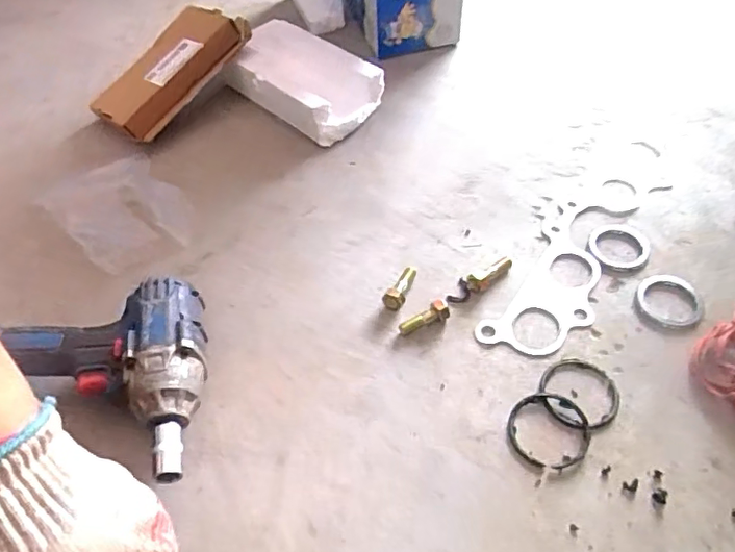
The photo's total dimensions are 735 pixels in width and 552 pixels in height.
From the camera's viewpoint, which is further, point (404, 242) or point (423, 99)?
point (423, 99)

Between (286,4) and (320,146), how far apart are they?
366 mm

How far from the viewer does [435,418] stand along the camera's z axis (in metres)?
0.466

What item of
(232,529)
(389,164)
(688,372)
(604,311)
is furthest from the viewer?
(389,164)

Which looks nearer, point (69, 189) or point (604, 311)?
point (604, 311)

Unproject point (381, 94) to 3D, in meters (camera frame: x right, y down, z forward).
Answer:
(0.018, -0.229, 0.736)

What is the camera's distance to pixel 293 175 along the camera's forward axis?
0.676m

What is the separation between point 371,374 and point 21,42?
87.9cm

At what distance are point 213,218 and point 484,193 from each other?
0.299m

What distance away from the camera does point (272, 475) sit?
1.463ft

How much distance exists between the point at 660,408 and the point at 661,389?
0.018 m

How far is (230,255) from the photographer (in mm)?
597

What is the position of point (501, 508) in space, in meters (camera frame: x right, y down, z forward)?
(0.096, 0.167, 0.419)

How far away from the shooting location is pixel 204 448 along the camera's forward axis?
0.465m

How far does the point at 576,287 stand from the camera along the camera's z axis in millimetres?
537

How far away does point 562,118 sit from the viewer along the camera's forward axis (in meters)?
0.693

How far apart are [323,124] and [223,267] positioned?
21.4 cm

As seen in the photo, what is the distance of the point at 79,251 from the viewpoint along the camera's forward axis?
0.608 m

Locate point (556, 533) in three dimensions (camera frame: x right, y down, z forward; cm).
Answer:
(13.2, 18.0, 40.7)

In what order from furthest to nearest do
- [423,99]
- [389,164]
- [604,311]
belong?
[423,99] → [389,164] → [604,311]

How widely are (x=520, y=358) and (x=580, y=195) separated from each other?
0.219 metres

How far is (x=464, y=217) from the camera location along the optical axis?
0.612m

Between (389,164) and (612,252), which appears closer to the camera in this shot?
(612,252)
